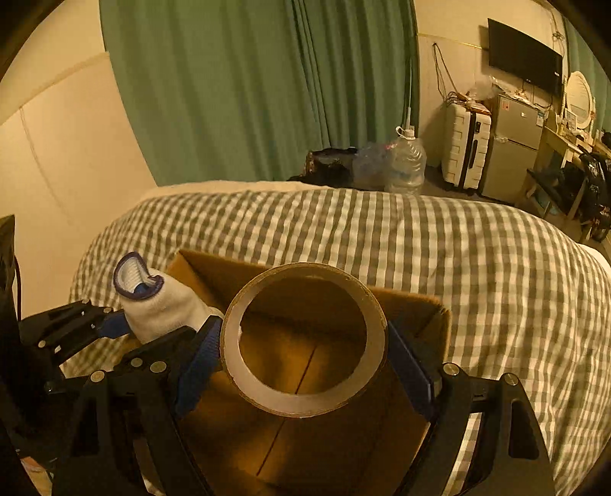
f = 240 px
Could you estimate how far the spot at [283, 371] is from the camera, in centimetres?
21.9 cm
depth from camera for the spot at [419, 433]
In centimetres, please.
8.7 cm
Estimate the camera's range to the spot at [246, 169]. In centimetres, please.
123.5 cm
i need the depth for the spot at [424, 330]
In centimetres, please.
14.4 cm
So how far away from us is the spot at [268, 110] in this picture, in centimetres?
126.4 cm
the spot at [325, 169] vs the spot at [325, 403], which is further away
The spot at [325, 169]
